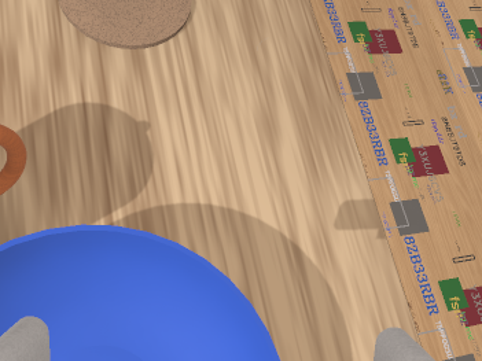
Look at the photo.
Question: How should I move — left/right, up/down — so the gripper aims at the coaster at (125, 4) in centimetres? Count right and up as positive.
Answer: [-6.9, +15.8]

Question: how far left or right do the fingers have to go to be in line with the spot at (331, 291)
(Unit: centimetres) Use signs: + is right.
Answer: +7.9

Question: Would a 60 centimetres advance of the TCP along its approach vector fall short of the coaster? Write 1 for yes and 0 for no.
Answer: 0

Question: would 12 centimetres of forward travel leave the gripper short of the spot at (331, 291)
Write 1 for yes and 0 for no.
Answer: 1

